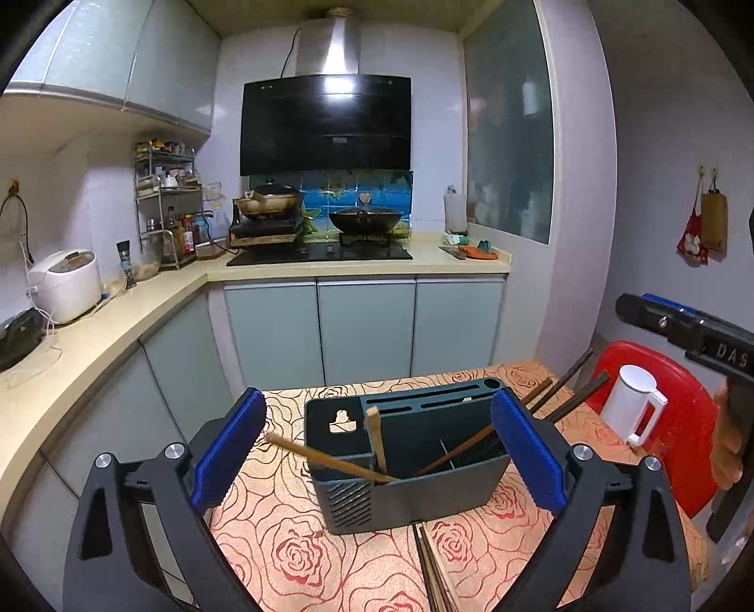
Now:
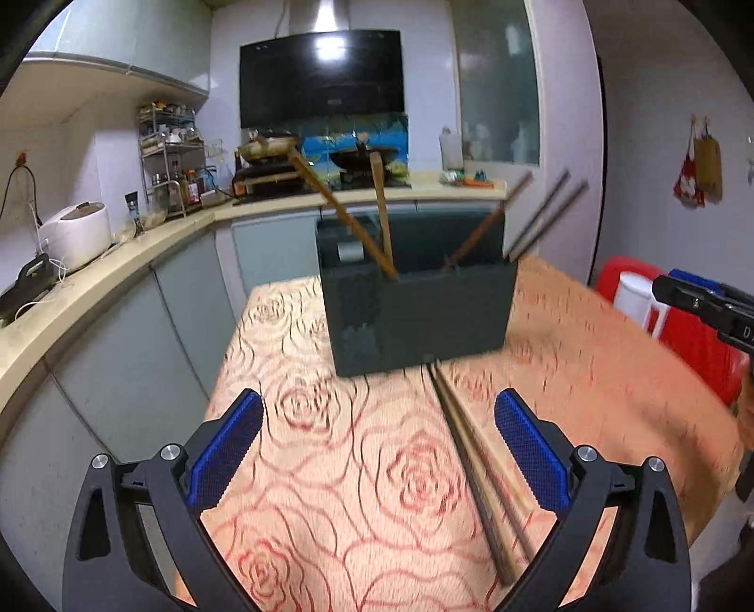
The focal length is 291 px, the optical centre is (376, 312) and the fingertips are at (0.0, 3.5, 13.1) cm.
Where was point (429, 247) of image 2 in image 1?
[425, 436]
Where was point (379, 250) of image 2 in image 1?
[369, 469]
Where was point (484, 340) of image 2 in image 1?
[470, 503]
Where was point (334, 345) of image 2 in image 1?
[324, 505]
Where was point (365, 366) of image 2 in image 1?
[354, 527]
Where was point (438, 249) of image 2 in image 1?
[435, 436]
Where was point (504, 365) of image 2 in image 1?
[486, 523]
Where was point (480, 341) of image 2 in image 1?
[466, 504]
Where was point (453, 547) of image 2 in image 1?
out of view
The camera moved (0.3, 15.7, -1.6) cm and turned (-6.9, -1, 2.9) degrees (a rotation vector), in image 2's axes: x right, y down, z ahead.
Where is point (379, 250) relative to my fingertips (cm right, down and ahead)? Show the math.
Same point in image 1: (369, 469)
Lens distortion: too large to triangulate
Depth: about 25.0 cm
Right of the camera: about 0.3 cm
Down from the camera: about -5.5 cm
Offset = (right, down, depth) - fingertips = (0.3, -5.5, 25.0) - (0.0, 3.5, 13.1) = (0.3, -9.0, 11.9) cm
Between the fingers? no
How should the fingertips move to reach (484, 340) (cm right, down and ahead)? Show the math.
Same point in image 1: (470, 503)
Lens distortion: too large to triangulate
Depth: about 32.4 cm
Right of the camera: about 12.7 cm
Down from the camera: about 3.2 cm
Offset = (right, down, depth) - fingertips = (12.7, 3.2, 32.4) - (0.0, 3.5, 13.1) = (12.7, -0.3, 19.3) cm
Between the fingers? no
